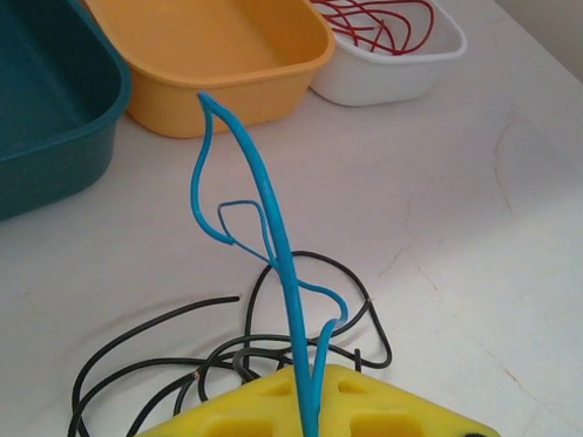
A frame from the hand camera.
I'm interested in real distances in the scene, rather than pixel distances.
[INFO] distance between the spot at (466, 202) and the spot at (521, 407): 16.8 cm
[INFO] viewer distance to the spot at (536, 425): 28.1 cm
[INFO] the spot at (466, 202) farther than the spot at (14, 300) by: 15.0 cm
